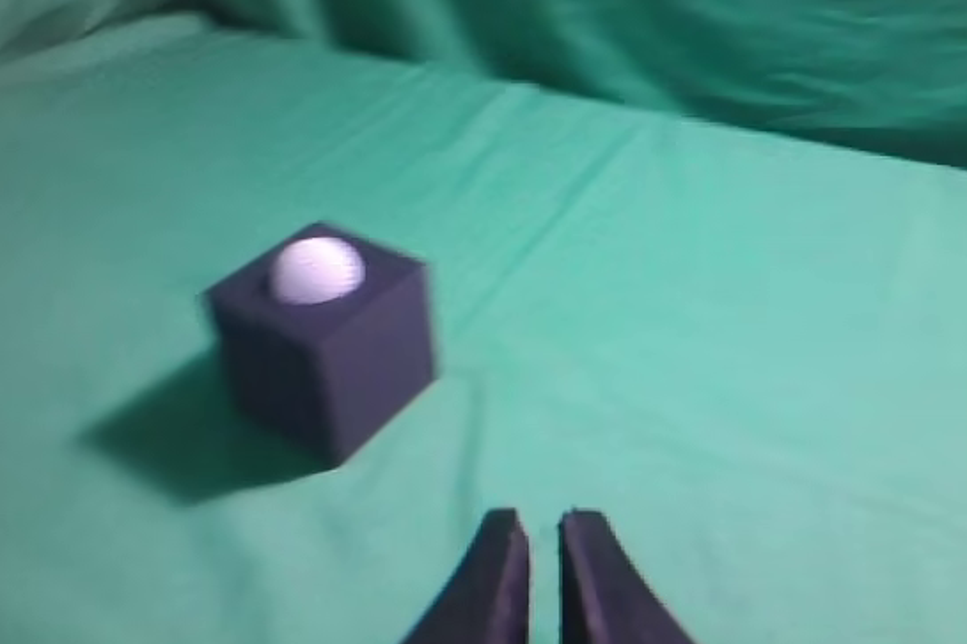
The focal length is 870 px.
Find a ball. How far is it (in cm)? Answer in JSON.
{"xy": [316, 268], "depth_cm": 41.9}
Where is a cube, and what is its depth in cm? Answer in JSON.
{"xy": [329, 341], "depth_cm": 40.2}
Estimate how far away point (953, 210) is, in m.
0.604
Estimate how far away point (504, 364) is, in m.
0.501
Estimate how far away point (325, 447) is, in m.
0.436
